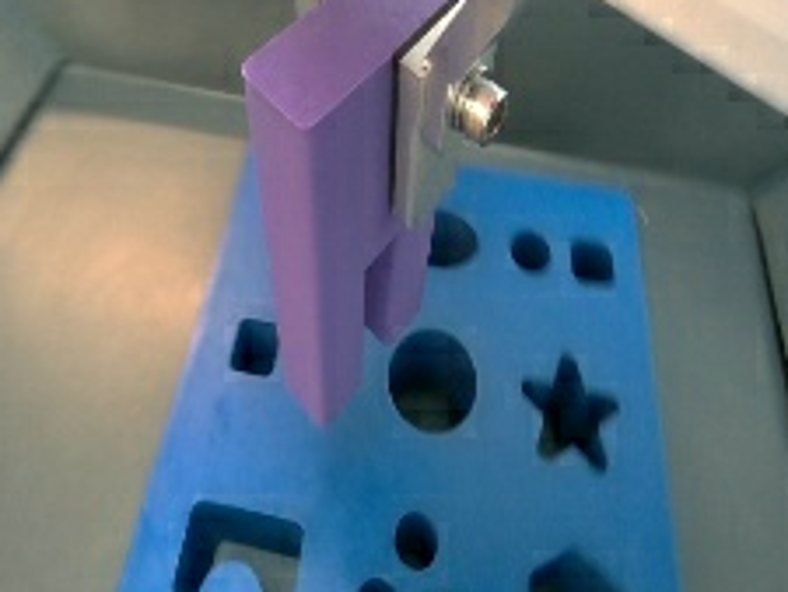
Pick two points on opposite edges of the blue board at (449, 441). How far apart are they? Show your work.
Actual size ≈ 23.0 cm
Opposite edges: (166, 441), (660, 441)
Apparent size = 660 - 166 = 494 px
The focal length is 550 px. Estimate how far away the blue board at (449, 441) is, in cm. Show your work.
Depth = focal length · actual size / apparent size = 550 · 23.0 / 494 = 25.6 cm
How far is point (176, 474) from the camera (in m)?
0.248
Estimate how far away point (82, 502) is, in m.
0.292
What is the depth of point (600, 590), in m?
0.233
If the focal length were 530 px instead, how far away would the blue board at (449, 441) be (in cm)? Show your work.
Depth = focal length · actual size / apparent size = 530 · 23.0 / 494 = 24.7 cm
